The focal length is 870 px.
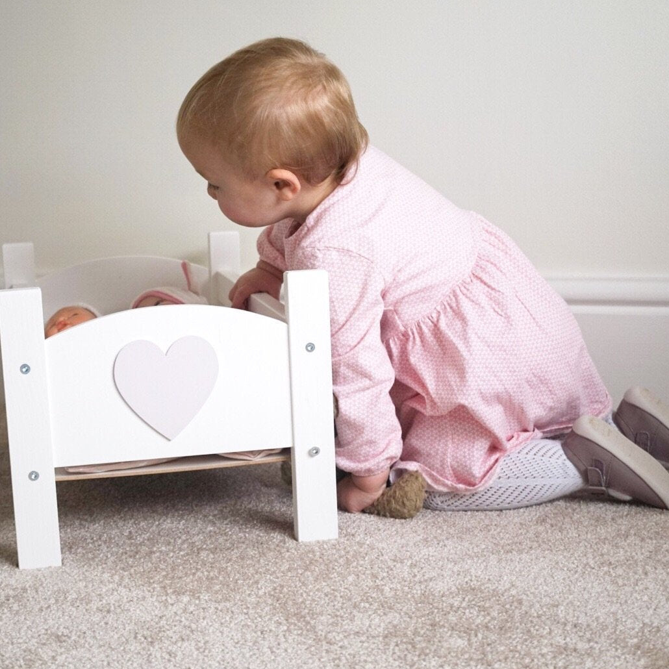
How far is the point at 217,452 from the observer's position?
3.04ft

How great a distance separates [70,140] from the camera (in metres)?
1.48

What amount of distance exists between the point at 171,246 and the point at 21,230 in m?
0.28

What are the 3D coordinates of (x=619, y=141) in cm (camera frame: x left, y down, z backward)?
(-44, -30, -136)

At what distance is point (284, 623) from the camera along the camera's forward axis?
0.75 metres

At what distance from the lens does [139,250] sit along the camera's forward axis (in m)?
1.51

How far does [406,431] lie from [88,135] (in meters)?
0.78

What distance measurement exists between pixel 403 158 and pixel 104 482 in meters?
0.69

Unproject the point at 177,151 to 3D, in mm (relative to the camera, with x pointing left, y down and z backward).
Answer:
(262, -306, -1461)

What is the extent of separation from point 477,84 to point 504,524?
72 cm

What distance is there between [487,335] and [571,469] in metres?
0.18

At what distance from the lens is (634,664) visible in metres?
0.69

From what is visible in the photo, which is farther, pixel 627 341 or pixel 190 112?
pixel 627 341

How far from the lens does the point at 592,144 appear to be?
1.36m

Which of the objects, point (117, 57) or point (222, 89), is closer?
point (222, 89)

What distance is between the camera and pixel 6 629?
0.75 m

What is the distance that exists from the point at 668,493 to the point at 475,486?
8.7 inches

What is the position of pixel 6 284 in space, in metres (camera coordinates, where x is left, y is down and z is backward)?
(0.51, -0.08, -1.37)

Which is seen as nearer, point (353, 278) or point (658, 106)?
point (353, 278)

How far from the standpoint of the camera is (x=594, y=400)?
3.76ft

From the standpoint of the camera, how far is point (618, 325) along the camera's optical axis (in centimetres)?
138
